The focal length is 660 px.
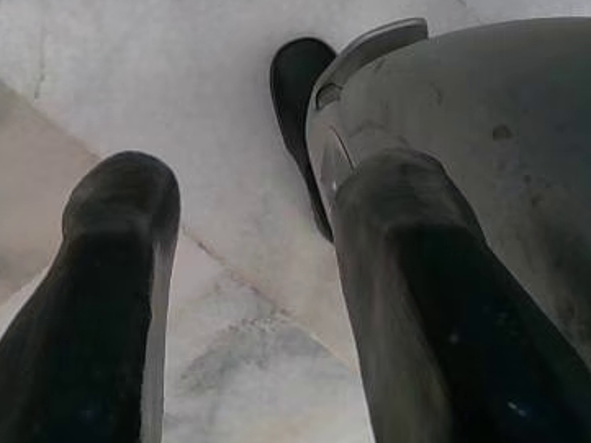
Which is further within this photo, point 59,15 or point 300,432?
point 300,432

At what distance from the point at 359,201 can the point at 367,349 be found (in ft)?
0.062

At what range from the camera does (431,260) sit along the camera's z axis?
2.84 inches

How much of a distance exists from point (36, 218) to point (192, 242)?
145mm

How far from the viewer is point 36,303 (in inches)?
2.72

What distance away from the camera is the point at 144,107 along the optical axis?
22.22 inches

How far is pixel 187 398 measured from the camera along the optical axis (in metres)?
0.640

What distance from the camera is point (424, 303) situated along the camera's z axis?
69mm

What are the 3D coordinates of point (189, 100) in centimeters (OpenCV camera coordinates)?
(-9.3, -10.5, 56.6)

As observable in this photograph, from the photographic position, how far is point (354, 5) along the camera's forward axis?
55.8 centimetres

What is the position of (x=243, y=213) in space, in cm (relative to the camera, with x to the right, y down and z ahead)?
(-4.7, -0.7, 59.6)

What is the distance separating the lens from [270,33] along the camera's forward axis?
557 millimetres

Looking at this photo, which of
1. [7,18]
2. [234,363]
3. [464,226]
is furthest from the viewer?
[234,363]

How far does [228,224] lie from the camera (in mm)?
598

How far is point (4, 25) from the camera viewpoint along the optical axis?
53.6 centimetres

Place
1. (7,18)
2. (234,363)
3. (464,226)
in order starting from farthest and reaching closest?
(234,363) > (7,18) > (464,226)

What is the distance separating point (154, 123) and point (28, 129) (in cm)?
11.5

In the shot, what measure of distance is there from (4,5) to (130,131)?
0.510 feet

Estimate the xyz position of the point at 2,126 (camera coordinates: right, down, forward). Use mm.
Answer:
(-262, -84, 558)

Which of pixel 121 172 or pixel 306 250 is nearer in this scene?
pixel 121 172

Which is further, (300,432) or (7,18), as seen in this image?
(300,432)

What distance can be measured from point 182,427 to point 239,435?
0.056 m

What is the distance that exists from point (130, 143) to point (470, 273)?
532 millimetres
